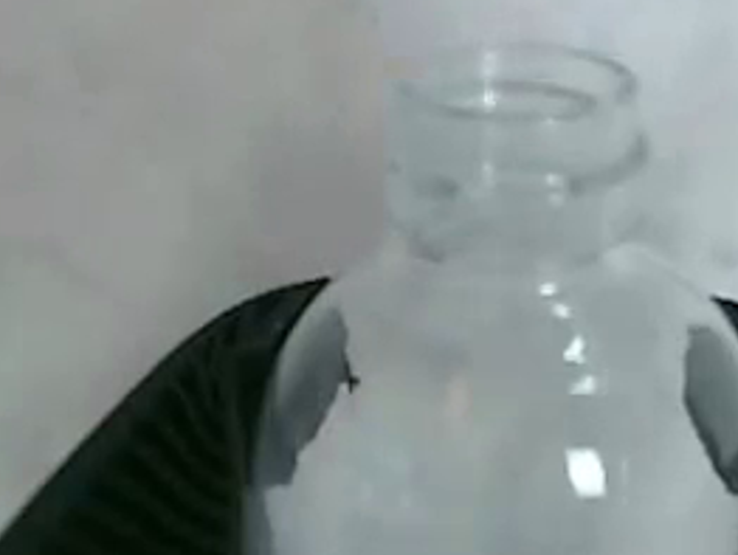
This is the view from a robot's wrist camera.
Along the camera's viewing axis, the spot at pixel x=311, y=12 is 14.2 cm out.
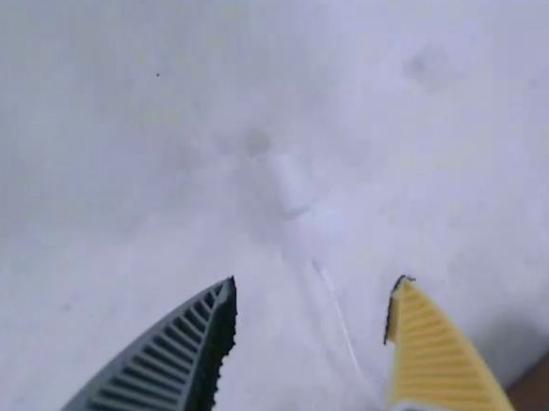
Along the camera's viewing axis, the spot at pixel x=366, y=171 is 17.3 cm out.
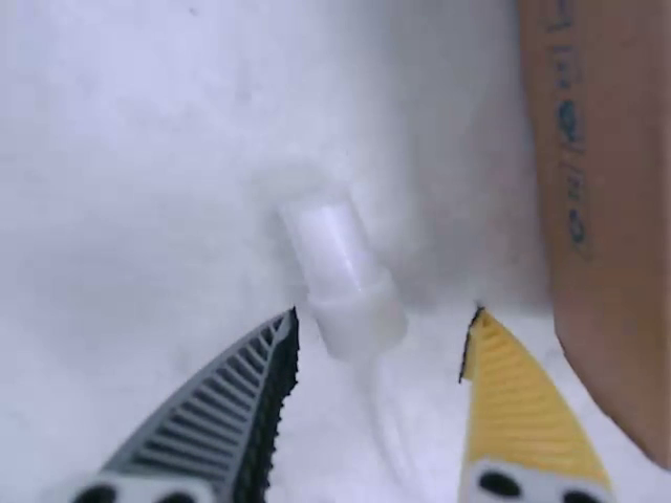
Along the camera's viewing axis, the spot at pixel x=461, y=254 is 13.0 cm out.
